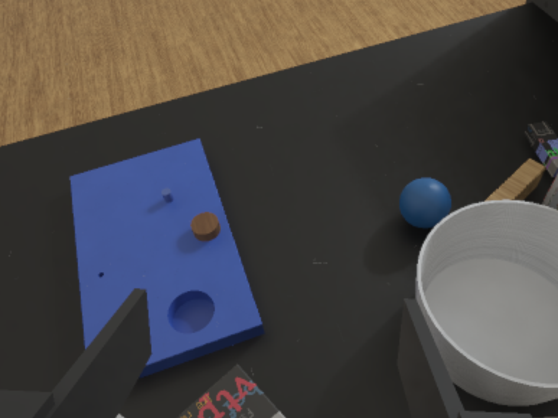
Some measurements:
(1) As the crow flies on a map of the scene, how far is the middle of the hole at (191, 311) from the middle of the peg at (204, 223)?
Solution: 3.0 inches
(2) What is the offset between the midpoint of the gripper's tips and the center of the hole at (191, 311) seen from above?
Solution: 5.3 inches
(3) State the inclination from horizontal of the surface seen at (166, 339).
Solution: 0°
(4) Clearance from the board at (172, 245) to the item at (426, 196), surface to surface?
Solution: 5.6 inches
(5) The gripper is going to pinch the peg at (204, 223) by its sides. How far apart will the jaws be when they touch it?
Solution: 0.9 inches
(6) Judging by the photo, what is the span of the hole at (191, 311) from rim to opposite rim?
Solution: 1.4 inches
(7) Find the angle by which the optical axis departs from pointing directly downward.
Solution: 39°
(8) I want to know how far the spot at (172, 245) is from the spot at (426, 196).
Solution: 8.5 inches
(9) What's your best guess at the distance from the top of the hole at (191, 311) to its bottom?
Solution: 0.6 inches
